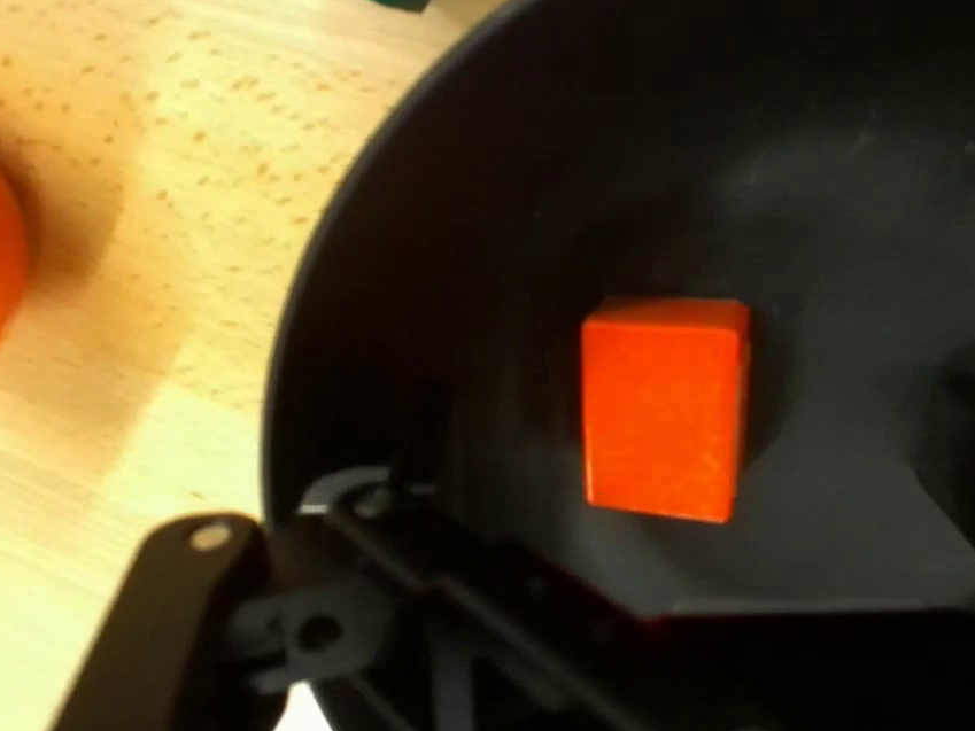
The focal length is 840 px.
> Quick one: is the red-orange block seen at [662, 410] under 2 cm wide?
no
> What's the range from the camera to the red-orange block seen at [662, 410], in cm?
15.5 cm
